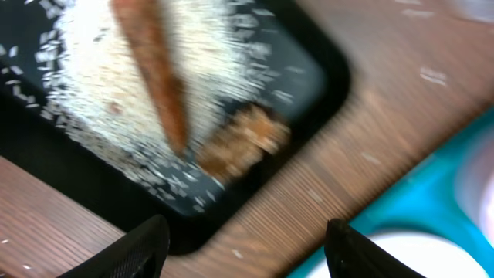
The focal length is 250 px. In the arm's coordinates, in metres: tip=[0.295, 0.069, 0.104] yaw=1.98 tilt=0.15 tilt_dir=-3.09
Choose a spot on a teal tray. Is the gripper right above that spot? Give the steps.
Teal tray: pixel (417, 207)
Where the gripper would land: (239, 150)
Error right in the picture ~ 0.160 m
Error up in the picture ~ -0.065 m
Picture right, in the arm's axes = (cos(yaw), sin(yaw)) = (cos(1.98), sin(1.98)) = (-0.398, 0.917)
Picture up, in the arm's axes = (-sin(yaw), cos(yaw)) = (-0.917, -0.398)
Move = error right * picture right + error up * picture up = 0.160 * (-0.398, 0.917) + (-0.065) * (-0.917, -0.398) = (-0.004, 0.173) m
Goal = tip + move = (0.295, 0.069) + (-0.004, 0.173) = (0.291, 0.242) m
Length of the move = sqrt((-0.004)**2 + 0.173**2) = 0.173 m
Lined up (within 0.02 m)? 0.173 >= 0.02, so no
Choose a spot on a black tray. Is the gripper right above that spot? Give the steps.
Black tray: pixel (307, 59)
Where the gripper would land: (239, 150)
Error right in the picture ~ 0.049 m
Error up in the picture ~ 0.060 m
Picture right, in the arm's axes = (cos(yaw), sin(yaw)) = (cos(1.98), sin(1.98)) = (-0.398, 0.917)
Picture up, in the arm's axes = (-sin(yaw), cos(yaw)) = (-0.917, -0.398)
Move = error right * picture right + error up * picture up = 0.049 * (-0.398, 0.917) + 0.060 * (-0.917, -0.398) = (-0.075, 0.021) m
Goal = tip + move = (0.295, 0.069) + (-0.075, 0.021) = (0.220, 0.090) m
Length of the move = sqrt((-0.075)**2 + 0.021**2) = 0.078 m
Lined up (within 0.02 m)? 0.078 >= 0.02, so no
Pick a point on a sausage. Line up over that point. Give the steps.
Sausage: pixel (137, 15)
Where the gripper would land: (239, 150)
Error right in the picture ~ -0.058 m
Error up in the picture ~ 0.084 m
Picture right, in the arm's axes = (cos(yaw), sin(yaw)) = (cos(1.98), sin(1.98)) = (-0.398, 0.917)
Picture up, in the arm's axes = (-sin(yaw), cos(yaw)) = (-0.917, -0.398)
Move = error right * picture right + error up * picture up = -0.058 * (-0.398, 0.917) + 0.084 * (-0.917, -0.398) = (-0.054, -0.087) m
Goal = tip + move = (0.295, 0.069) + (-0.054, -0.087) = (0.241, -0.018) m
Length of the move = sqrt((-0.054)**2 + (-0.087)**2) = 0.102 m
Lined up to begin with (within 0.02 m)? 0.102 >= 0.02, so no
